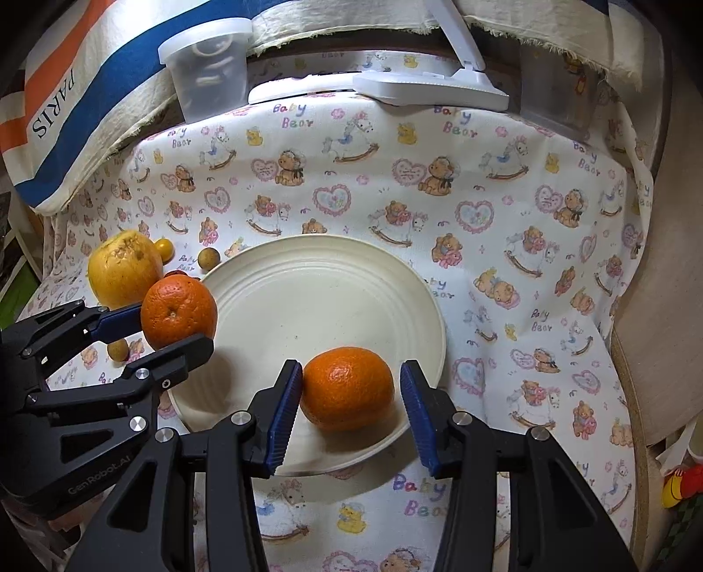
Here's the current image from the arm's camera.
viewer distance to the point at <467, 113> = 161mm
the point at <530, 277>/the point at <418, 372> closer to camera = the point at <418, 372>
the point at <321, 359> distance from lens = 129mm
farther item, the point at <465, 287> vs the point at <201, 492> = the point at <465, 287>
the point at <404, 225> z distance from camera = 243mm
